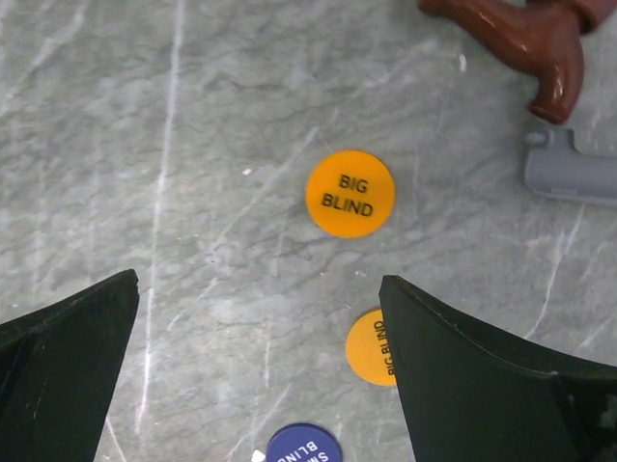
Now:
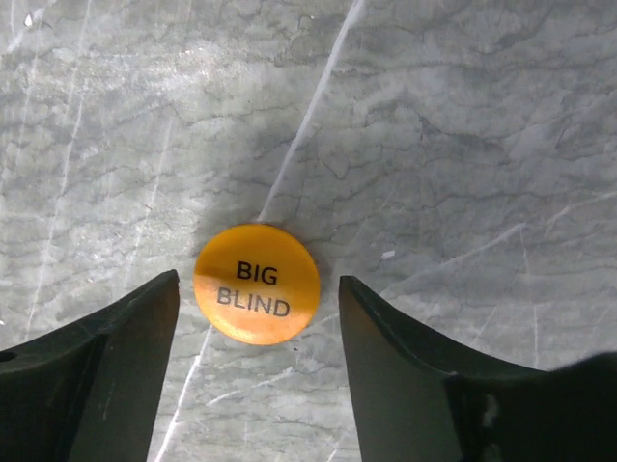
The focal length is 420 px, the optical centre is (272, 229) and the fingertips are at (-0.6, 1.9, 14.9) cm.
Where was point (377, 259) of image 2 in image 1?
[241, 178]
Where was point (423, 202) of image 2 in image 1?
[254, 131]
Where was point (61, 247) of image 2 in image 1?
[46, 232]
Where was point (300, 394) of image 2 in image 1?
[228, 298]
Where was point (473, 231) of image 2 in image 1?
[290, 140]
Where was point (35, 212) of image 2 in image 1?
[27, 213]
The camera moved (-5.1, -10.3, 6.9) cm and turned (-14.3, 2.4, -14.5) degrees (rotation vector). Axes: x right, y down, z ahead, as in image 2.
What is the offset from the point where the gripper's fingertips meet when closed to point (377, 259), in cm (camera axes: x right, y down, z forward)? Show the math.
Match in image 1: (241, 178)
Lens distortion: small
Corrected for the turn = (241, 178) rotated by (14.3, -2.4, 14.5) degrees = (249, 58)
Parallax in y = 58 - 259 = -201 px
Pixels from centre = 58 - 229 = -171 px
Depth = (focal length · move down - pixels from centre · move ahead) / parallax = (420 · (-10.3) - (-171) · 6.9) / (-201) = (-4326 - (-1179.9)) / (-201) = -3146.1 / (-201) = 15.7 cm
Right of the camera = (x - centre x) · depth / focal length = (377 - 272) · 15.7 / 420 = 3.9 cm
Down from the camera = (y - centre y) · depth / focal length = (259 - 229) · 15.7 / 420 = 1.1 cm
Offset = (right, down, depth) - fingertips = (3.9, 1.1, 15.7) - (-0.6, 1.9, 14.9) = (4.5, -0.8, 0.8) cm
Is that point where the fingertips would close? maybe
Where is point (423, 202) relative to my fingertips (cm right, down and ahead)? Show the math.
Match in image 1: (254, 131)
Lens distortion: small
Corrected for the turn = (254, 131) rotated by (14.3, -2.4, 14.5) degrees = (276, 8)
Parallax in y = 8 - 202 = -194 px
Pixels from centre = 8 - 229 = -221 px
Depth = (focal length · move down - pixels from centre · move ahead) / parallax = (420 · (-10.3) - (-221) · 6.9) / (-194) = (-4326 - (-1524.9)) / (-194) = -2801.1 / (-194) = 14.4 cm
Right of the camera = (x - centre x) · depth / focal length = (423 - 272) · 14.4 / 420 = 5.2 cm
Down from the camera = (y - centre y) · depth / focal length = (202 - 229) · 14.4 / 420 = -0.9 cm
Offset = (right, down, depth) - fingertips = (5.2, -0.9, 14.4) - (-0.6, 1.9, 14.9) = (5.8, -2.8, -0.5) cm
Is that point where the fingertips would close? no
